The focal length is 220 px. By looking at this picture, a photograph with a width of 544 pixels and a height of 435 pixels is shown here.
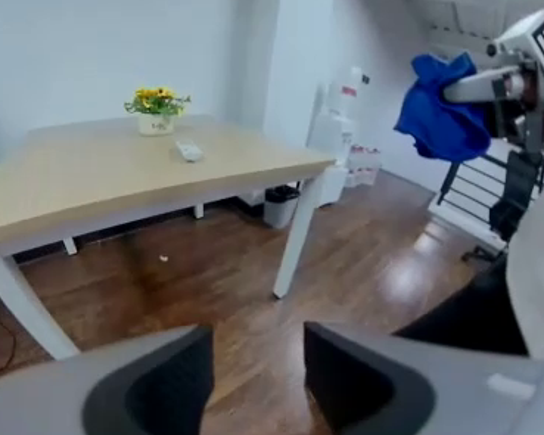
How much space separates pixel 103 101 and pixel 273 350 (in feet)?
4.644

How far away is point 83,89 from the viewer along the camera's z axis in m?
0.747

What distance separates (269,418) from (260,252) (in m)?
0.866

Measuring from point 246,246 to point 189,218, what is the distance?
1.527 feet

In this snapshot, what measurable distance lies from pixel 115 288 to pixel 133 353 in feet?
3.627

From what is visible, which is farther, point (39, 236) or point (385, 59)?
point (385, 59)

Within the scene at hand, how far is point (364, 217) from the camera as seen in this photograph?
6.693 ft

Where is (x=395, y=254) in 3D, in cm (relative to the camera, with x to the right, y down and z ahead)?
(95.5, 28.1, 162.3)

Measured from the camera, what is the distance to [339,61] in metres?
1.887

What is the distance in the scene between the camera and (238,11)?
42.16 inches

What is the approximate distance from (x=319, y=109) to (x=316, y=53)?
0.605 metres

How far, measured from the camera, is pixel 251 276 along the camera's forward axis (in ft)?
3.815

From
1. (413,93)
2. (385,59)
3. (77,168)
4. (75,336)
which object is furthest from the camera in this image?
(385,59)

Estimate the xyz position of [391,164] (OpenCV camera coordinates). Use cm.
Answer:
(215.0, -93.7, 376.7)

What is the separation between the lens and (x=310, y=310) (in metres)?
1.056

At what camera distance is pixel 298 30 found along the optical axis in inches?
46.31

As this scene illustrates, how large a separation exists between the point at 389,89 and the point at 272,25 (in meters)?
2.477

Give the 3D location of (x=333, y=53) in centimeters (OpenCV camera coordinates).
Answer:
(61.1, -151.1, 178.8)

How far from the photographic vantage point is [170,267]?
1082 mm

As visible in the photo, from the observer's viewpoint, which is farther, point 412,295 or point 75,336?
point 412,295

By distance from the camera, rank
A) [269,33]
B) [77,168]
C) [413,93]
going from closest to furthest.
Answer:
[413,93] < [77,168] < [269,33]

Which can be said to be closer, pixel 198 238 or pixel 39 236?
pixel 39 236

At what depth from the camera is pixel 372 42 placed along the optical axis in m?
2.088
